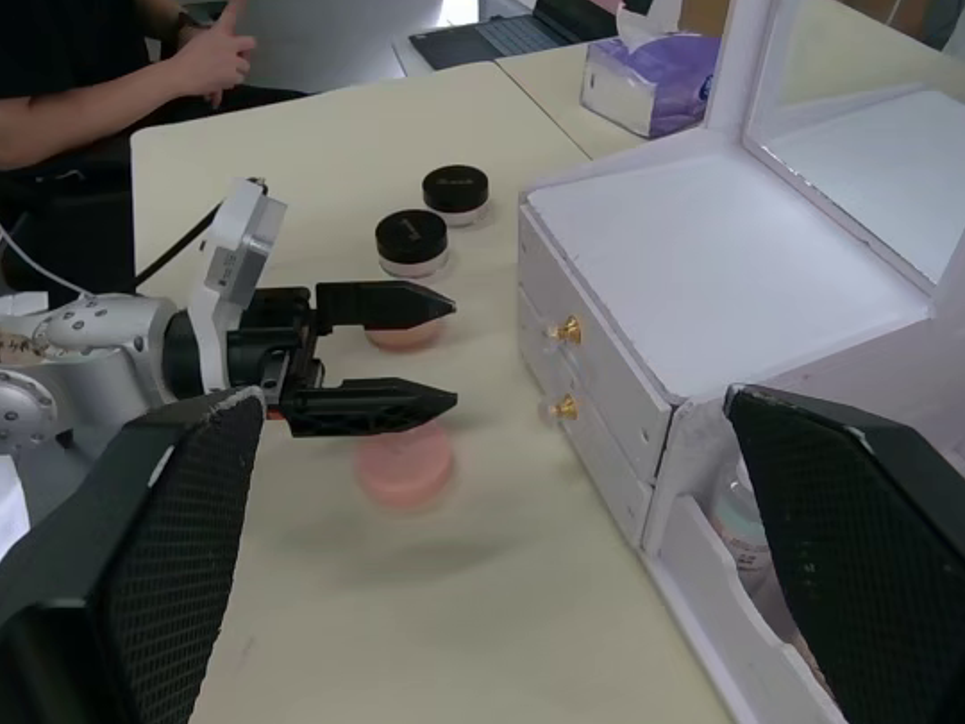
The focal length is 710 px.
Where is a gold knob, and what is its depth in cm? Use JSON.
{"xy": [569, 331], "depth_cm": 33.5}
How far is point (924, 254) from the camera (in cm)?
27.9
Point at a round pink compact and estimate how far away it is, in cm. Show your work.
Location: (402, 469)
Endpoints: (360, 481), (452, 459)
Size in pixels = √((452 − 360)² + (481 − 459)²) = 95 px
Actual size ≈ 5.0 cm
Distance = focal length × actual size ÷ size in pixels = 710 × 5.0 ÷ 95 = 37.4 cm
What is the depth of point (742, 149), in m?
0.37
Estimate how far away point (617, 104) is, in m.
0.64
